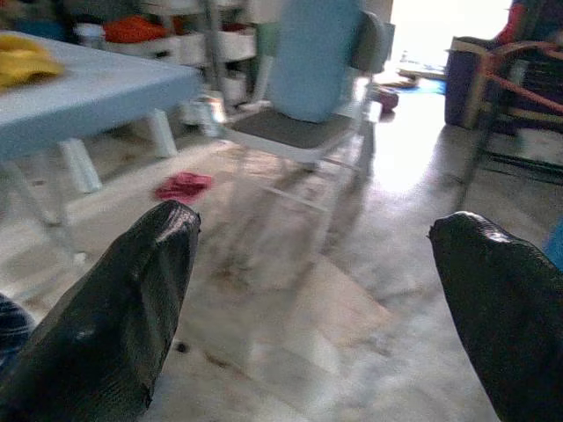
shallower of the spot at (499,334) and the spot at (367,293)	The spot at (499,334).
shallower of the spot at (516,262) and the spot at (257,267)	The spot at (516,262).
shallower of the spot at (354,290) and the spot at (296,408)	The spot at (296,408).
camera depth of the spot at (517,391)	2.7 inches.
